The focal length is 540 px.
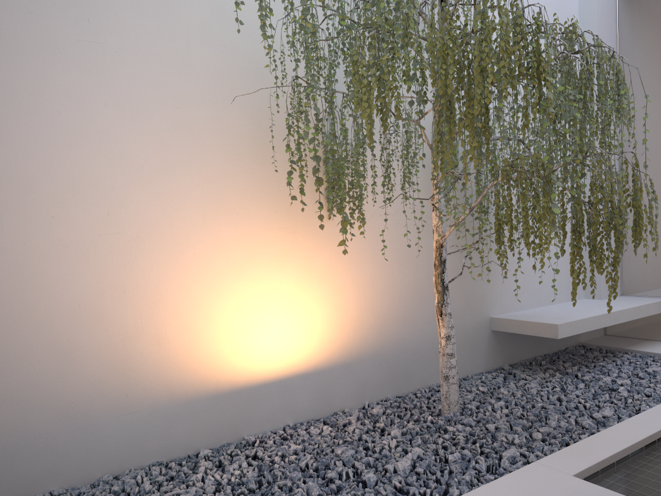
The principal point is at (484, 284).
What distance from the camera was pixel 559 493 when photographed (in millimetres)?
2107

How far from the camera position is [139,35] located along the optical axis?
103 inches

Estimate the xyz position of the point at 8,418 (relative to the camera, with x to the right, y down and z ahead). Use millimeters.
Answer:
(-2049, 579, 2356)

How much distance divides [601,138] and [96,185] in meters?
2.62

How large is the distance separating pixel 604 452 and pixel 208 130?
2.58 meters

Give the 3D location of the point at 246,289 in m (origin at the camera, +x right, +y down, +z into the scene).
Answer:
(-1.30, 0.03, 2.99)

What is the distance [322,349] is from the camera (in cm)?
330

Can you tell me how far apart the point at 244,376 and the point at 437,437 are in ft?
3.71

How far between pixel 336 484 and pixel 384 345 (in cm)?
130

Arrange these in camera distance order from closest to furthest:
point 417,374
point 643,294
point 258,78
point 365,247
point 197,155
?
point 197,155, point 258,78, point 365,247, point 417,374, point 643,294

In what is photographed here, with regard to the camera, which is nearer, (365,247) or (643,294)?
(365,247)

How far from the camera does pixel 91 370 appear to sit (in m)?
2.54

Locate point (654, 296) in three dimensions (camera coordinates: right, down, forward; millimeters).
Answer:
(1504, 100, 4751)

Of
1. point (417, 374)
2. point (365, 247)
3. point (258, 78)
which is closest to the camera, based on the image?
point (258, 78)

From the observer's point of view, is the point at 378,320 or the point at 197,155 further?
the point at 378,320

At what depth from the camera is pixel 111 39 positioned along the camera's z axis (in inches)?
100.0

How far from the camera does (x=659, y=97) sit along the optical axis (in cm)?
455

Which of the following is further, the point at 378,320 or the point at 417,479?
the point at 378,320

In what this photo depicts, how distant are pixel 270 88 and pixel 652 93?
3086 millimetres

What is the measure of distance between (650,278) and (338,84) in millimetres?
3021

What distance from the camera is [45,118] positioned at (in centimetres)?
240

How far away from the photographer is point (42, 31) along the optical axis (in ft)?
7.79

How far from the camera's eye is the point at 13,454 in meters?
2.37
